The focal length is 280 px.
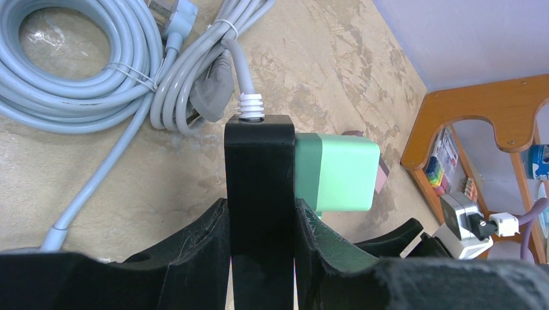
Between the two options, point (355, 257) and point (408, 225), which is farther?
point (408, 225)

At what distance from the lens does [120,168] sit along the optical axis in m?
0.22

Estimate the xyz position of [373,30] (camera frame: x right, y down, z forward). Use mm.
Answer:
(151, -203, 441)

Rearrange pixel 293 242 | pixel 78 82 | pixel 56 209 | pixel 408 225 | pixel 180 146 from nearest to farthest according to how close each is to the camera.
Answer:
pixel 293 242 < pixel 78 82 < pixel 56 209 < pixel 180 146 < pixel 408 225

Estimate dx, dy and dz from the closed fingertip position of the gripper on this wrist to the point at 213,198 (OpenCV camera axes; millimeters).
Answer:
(-55, 15, 122)

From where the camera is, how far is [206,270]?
0.09 metres

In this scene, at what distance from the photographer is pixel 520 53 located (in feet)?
1.39

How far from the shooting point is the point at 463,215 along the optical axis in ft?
0.93

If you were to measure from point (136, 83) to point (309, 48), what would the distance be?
0.23 meters

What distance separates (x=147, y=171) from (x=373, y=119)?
13.71 inches

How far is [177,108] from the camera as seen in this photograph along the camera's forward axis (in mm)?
204

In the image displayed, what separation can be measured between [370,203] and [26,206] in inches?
8.64

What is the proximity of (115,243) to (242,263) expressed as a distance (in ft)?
0.46

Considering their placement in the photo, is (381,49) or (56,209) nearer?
(56,209)

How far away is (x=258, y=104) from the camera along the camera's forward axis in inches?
4.91

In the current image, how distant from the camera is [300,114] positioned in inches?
13.46

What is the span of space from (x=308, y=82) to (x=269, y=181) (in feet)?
0.84

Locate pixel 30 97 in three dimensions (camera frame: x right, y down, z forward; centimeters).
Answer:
(-13.6, -3.3, 15.1)

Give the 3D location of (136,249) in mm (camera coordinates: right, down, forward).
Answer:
(-116, 75, 226)

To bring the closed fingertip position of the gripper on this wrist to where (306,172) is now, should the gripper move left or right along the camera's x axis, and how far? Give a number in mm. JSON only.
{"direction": "right", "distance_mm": 22}

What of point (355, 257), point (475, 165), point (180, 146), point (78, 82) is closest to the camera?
point (355, 257)

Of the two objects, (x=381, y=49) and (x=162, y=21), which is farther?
(x=381, y=49)

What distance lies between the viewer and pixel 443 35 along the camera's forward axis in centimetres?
45.2

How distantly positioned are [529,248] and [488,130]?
10.75 inches

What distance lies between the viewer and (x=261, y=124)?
0.387 ft

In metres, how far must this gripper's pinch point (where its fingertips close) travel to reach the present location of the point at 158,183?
0.13

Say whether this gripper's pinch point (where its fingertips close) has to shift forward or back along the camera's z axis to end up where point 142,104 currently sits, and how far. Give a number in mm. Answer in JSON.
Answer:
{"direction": "forward", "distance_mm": 51}
